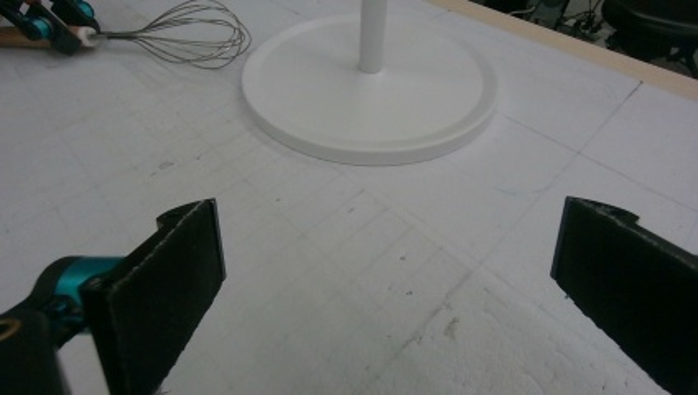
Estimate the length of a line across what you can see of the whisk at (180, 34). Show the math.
True size ≈ 13.9 cm
Edge pixels: (93, 34), (249, 34)
Apparent size = 249 - 93 = 156 px
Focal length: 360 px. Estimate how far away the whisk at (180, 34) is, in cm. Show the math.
Distance from the camera = focal length · true size / apparent size = 360 · 13.9 / 156 = 32.1 cm
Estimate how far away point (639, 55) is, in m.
0.950
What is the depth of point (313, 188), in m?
0.222
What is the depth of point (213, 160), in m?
0.238
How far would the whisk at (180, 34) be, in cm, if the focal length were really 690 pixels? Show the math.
Distance from the camera = focal length · true size / apparent size = 690 · 13.9 / 156 = 61.5 cm
